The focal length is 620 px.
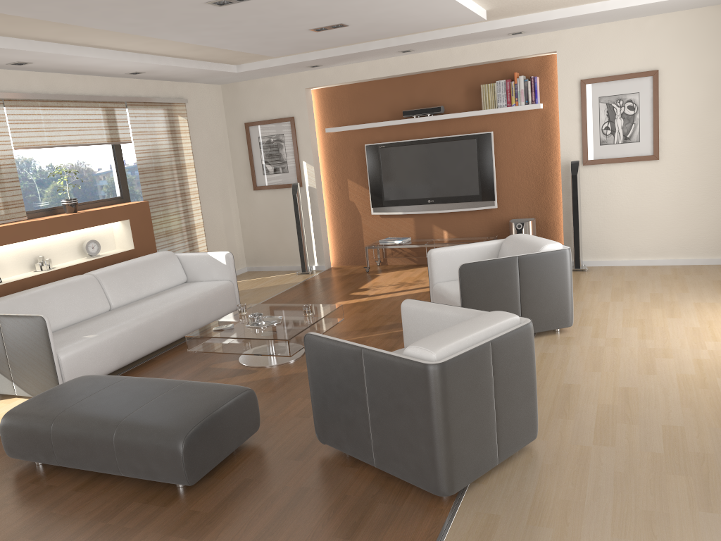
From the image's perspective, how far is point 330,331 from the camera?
547cm

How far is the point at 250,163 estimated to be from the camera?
827 cm

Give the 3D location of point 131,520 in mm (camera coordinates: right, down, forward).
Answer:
(-1051, 1148, 2862)

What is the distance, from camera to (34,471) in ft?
11.3

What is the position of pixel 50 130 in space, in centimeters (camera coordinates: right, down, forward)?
(-287, -129, 578)

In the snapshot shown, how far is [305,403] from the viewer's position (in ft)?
13.1

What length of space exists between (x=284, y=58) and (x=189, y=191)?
197 cm

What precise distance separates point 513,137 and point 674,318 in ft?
10.0

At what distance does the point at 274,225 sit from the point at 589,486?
6.21 metres

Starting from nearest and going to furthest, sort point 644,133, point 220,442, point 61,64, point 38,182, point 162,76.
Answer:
point 220,442, point 61,64, point 38,182, point 644,133, point 162,76

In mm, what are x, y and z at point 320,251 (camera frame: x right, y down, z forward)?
(-521, -253, 8175)

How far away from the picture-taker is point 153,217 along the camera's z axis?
700 centimetres

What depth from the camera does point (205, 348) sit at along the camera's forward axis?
474cm

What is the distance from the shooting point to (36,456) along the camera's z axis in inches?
132

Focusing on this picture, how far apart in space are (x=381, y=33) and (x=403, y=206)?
260 centimetres

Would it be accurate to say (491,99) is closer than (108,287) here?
No

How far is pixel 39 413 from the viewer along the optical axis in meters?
3.38

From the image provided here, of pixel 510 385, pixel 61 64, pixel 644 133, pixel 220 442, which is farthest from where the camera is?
pixel 644 133

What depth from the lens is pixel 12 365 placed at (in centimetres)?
446

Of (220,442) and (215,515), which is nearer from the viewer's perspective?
(215,515)

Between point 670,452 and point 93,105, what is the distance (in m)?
5.85

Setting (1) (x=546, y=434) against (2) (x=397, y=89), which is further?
(2) (x=397, y=89)

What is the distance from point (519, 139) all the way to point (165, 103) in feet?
13.4
